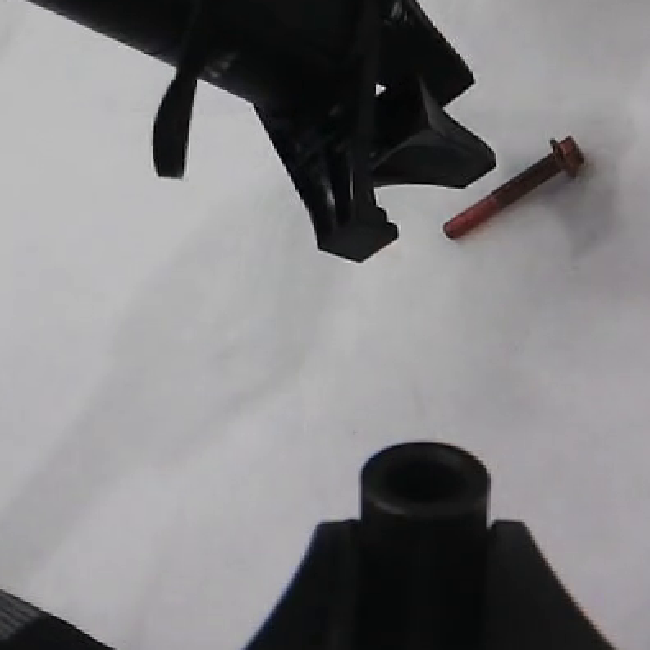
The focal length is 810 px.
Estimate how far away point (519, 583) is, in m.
0.10
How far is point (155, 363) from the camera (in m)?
0.45
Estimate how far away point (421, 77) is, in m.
0.30
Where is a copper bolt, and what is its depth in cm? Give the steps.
Location: (565, 160)
Endpoints: (460, 213), (579, 150)
Size in pixels = sqrt((579 - 460)^2 + (213 - 150)^2) = 135 px
Physical size ≈ 6.1 cm
Distance = focal length * physical size / size in pixels = 810 * 6.1 / 135 = 36.6 cm
